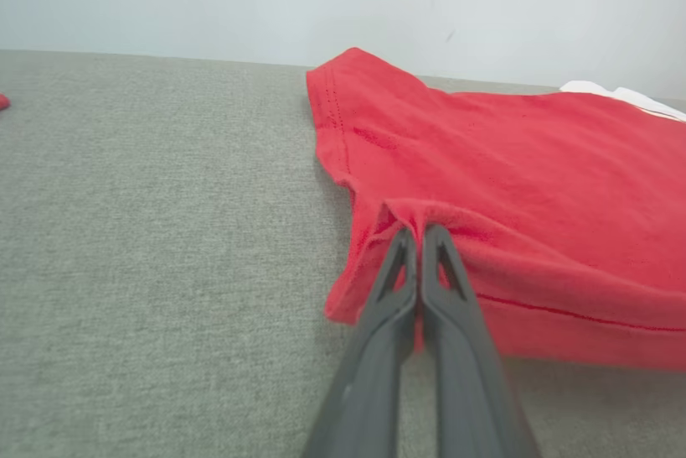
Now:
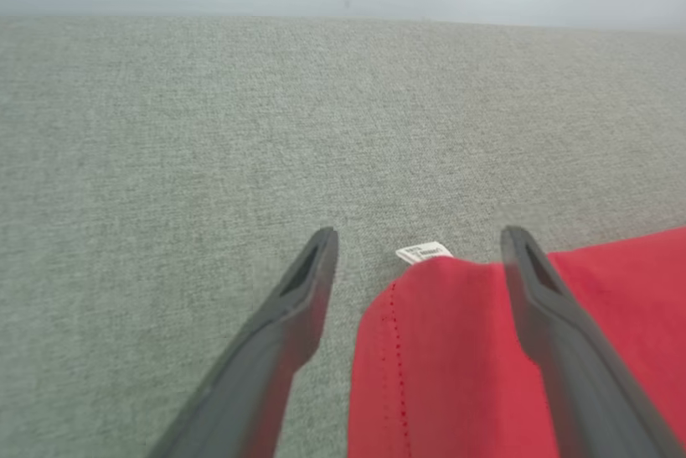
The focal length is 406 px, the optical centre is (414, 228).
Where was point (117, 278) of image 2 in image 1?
[181, 122]
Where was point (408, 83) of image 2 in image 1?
hidden
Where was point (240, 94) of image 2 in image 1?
[262, 77]
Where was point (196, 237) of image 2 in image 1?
[223, 115]
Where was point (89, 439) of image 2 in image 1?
[153, 161]
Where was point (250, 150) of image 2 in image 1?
[260, 94]
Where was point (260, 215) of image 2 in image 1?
[258, 113]
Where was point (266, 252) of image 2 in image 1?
[257, 123]
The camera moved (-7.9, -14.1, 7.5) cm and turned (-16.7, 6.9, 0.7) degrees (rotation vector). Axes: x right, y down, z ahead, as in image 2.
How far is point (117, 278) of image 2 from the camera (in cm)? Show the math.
Match in image 1: (181, 122)
Lens distortion: small
Corrected for the turn = (181, 122) rotated by (16.7, -6.9, -0.7) degrees = (68, -33)
Disparity in y = -33 - 278 = -311 px
Pixels from centre = -33 - 228 = -261 px
Depth = (focal length * move down - pixels from centre * move ahead) / disparity = (406 * (-14.1) - (-261) * 7.5) / (-311) = (-5724.6 - (-1957.5)) / (-311) = -3767.1 / (-311) = 12.1 cm
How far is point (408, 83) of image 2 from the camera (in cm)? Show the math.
Match in image 1: hidden, so can't triangulate
Depth ≈ 21.4 cm
